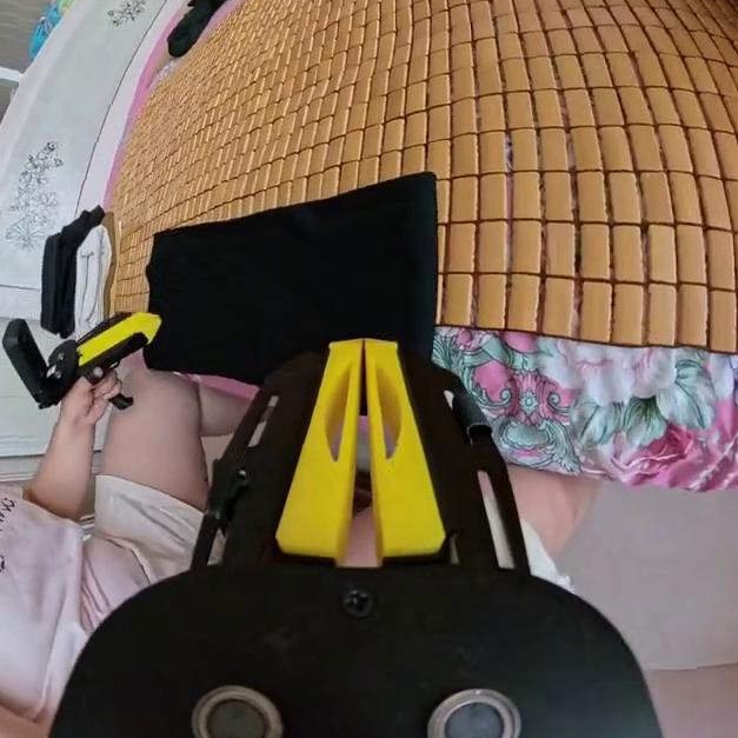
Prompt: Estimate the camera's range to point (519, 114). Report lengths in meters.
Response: 0.178

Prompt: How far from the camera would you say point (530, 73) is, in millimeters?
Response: 167

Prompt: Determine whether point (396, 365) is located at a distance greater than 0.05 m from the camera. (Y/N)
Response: Y.

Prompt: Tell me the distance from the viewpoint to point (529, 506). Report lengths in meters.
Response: 0.208

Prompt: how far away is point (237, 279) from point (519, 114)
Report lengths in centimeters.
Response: 31.4

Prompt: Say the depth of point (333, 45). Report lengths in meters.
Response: 0.278

